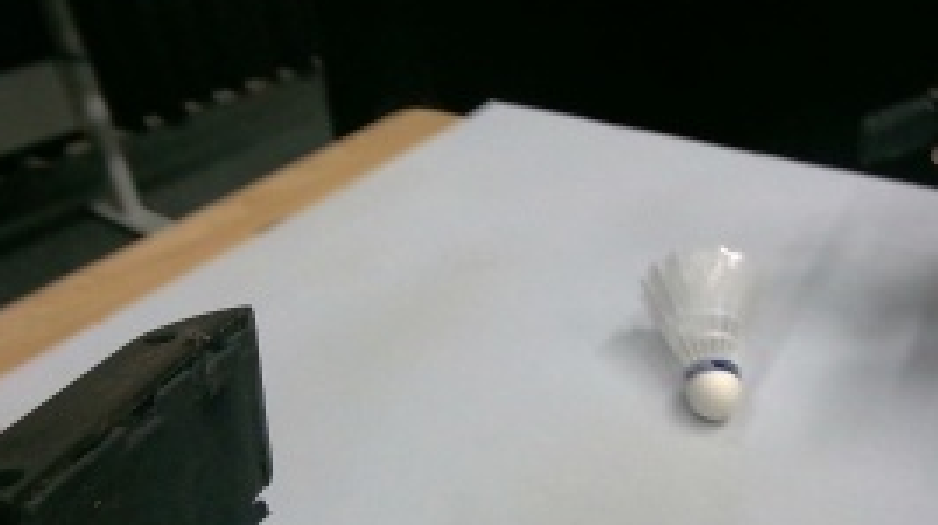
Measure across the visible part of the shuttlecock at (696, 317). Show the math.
Physical span ≈ 8.3 cm
Edge pixels: (696, 250), (696, 414)
Span in the image = 414 − 250 = 164 px
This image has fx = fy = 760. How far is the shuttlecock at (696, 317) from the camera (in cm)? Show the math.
Depth = focal length × physical span / span in the image = 760 × 8.3 / 164 = 38.5 cm
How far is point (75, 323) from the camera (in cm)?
43.6
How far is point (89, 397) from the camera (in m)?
0.069
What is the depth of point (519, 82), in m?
1.206
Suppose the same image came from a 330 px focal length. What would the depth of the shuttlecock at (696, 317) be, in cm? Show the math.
Depth = focal length × physical span / span in the image = 330 × 8.3 / 164 = 16.7 cm
